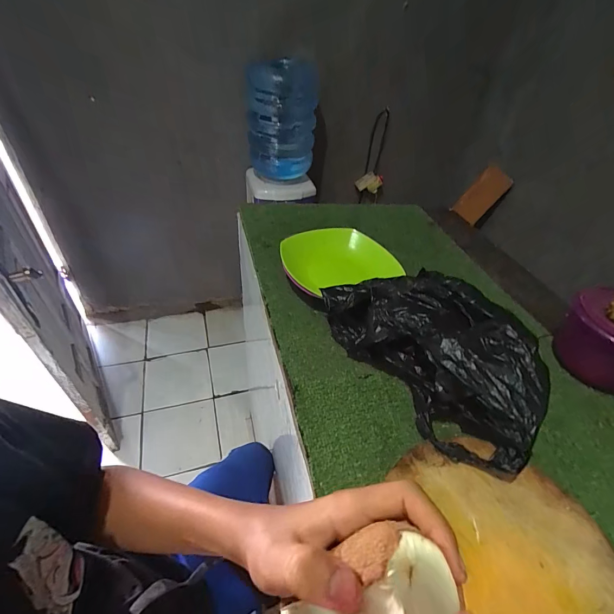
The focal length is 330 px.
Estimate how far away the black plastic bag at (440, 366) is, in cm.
44.0
